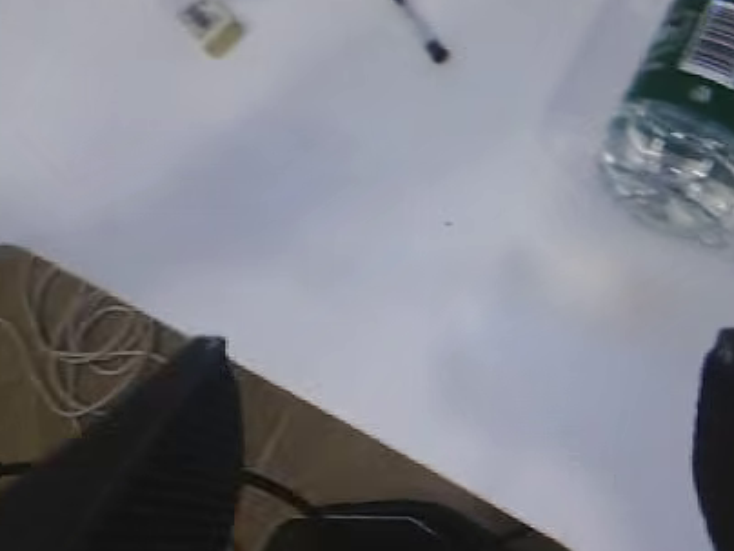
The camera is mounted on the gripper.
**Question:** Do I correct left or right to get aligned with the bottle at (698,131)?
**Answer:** right

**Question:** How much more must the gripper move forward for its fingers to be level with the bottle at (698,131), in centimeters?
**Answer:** approximately 18.8 cm

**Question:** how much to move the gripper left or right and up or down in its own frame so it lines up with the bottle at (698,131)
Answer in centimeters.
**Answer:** right: 8.6 cm and down: 4.4 cm

